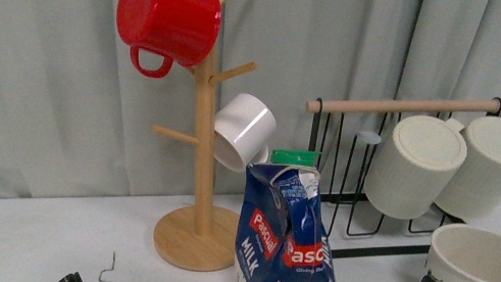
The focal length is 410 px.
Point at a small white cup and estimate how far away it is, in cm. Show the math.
Position in the image: (415, 162)
Edges: (380, 212), (445, 121)
Size in pixels = √((445 - 380)² + (212 - 121)²) = 112 px
Actual size ≈ 12.0 cm
Distance = focal length × actual size / size in pixels = 410 × 12.0 / 112 = 43.9 cm
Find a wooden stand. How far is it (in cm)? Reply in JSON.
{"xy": [193, 236], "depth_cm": 51.0}
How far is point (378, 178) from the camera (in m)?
0.462
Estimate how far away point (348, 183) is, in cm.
60.5
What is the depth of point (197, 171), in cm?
46.5
